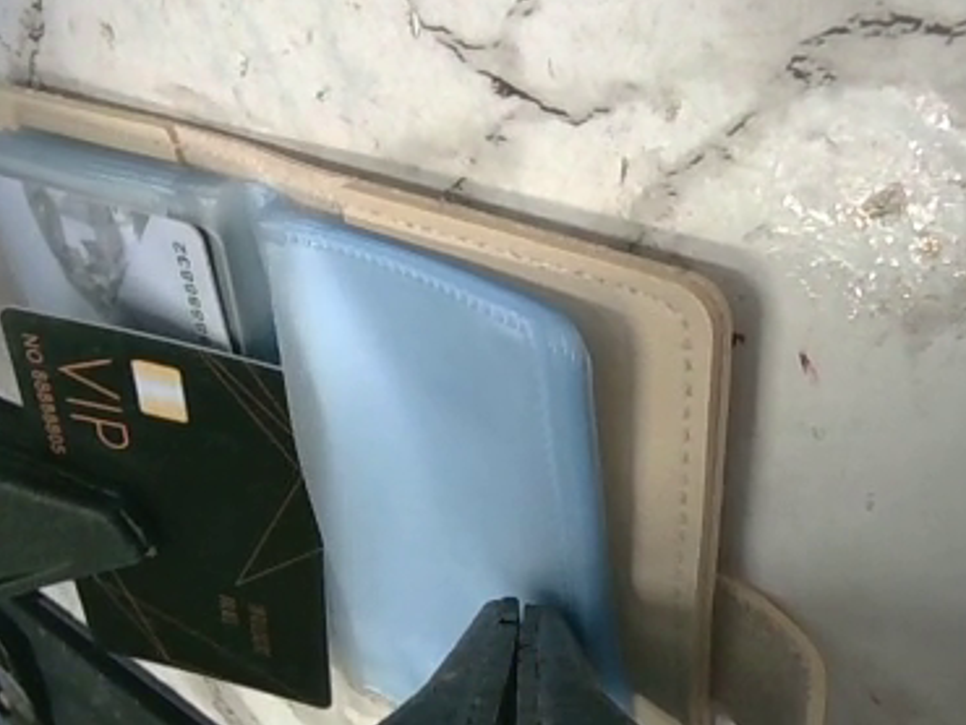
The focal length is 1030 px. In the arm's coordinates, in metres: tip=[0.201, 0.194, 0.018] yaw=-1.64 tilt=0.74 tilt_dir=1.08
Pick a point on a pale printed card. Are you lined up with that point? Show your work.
Pale printed card: at (113, 251)
Where the gripper would land, going straight down: (566, 593)
Offset right in the image ≈ -0.080 m
Offset up in the image ≈ 0.041 m
Image right, in the arm's axes = (cos(yaw), sin(yaw)) = (cos(-1.64), sin(-1.64)) = (-0.069, -0.998)
Image up, in the arm's axes = (-sin(yaw), cos(yaw)) = (0.998, -0.069)
Move = offset right · image right + offset up · image up = -0.080 · (-0.069, -0.998) + 0.041 · (0.998, -0.069) = (0.046, 0.077) m
New position = tip + move = (0.201, 0.194) + (0.046, 0.077) = (0.247, 0.271) m
Length of the move = √(0.046² + 0.077²) = 0.090 m
Lined up (within 0.02 m)? 0.090 ≥ 0.02, so no
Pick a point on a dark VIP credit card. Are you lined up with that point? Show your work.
Dark VIP credit card: at (204, 525)
Where the gripper would land, going straight down: (566, 593)
Offset right in the image ≈ -0.070 m
Offset up in the image ≈ -0.008 m (measured in the arm's xy plane; from this camera angle, the point appears above the landing spot)
Image right, in the arm's axes = (cos(yaw), sin(yaw)) = (cos(-1.64), sin(-1.64)) = (-0.069, -0.998)
Image up, in the arm's axes = (-sin(yaw), cos(yaw)) = (0.998, -0.069)
Move = offset right · image right + offset up · image up = -0.070 · (-0.069, -0.998) + (-0.008) · (0.998, -0.069) = (-0.003, 0.070) m
New position = tip + move = (0.201, 0.194) + (-0.003, 0.070) = (0.198, 0.264) m
Length of the move = √((-0.003)² + 0.070²) = 0.070 m
Lined up (within 0.02 m)? 0.070 ≥ 0.02, so no
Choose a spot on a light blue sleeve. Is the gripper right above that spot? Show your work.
Light blue sleeve: at (439, 460)
Where the gripper would land, going straight down: (566, 593)
Offset right in the image ≈ -0.015 m
Offset up in the image ≈ 0.023 m
Image right, in the arm's axes = (cos(yaw), sin(yaw)) = (cos(-1.64), sin(-1.64)) = (-0.069, -0.998)
Image up, in the arm's axes = (-sin(yaw), cos(yaw)) = (0.998, -0.069)
Move = offset right · image right + offset up · image up = -0.015 · (-0.069, -0.998) + 0.023 · (0.998, -0.069) = (0.024, 0.013) m
New position = tip + move = (0.201, 0.194) + (0.024, 0.013) = (0.225, 0.207) m
Length of the move = √(0.024² + 0.013²) = 0.027 m
Lined up (within 0.02 m)? 0.027 ≥ 0.02, so no
